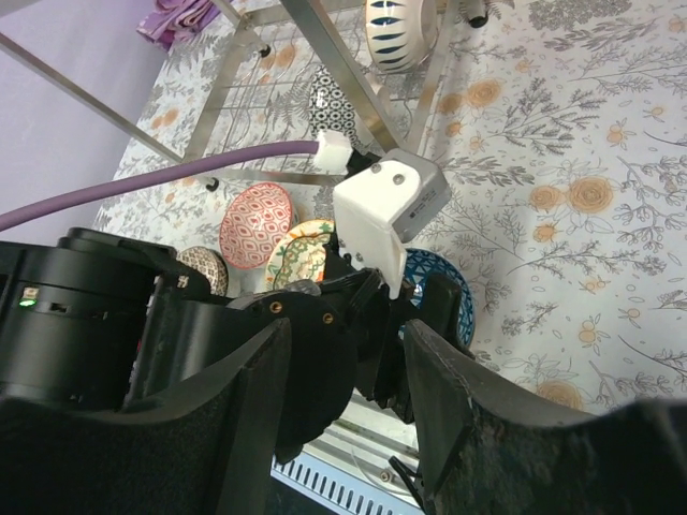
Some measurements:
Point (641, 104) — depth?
about 16.2 inches
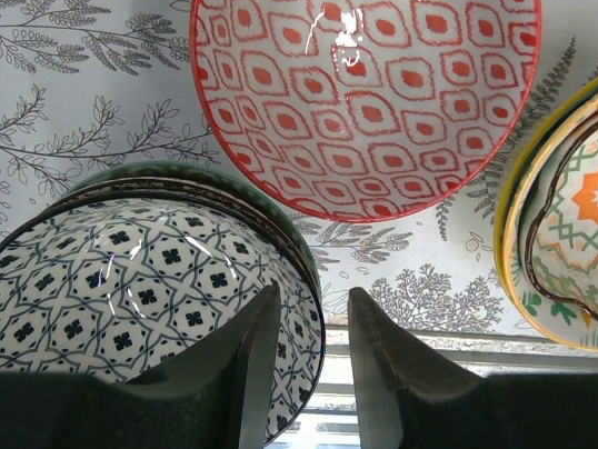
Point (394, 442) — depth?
about 2.3 inches
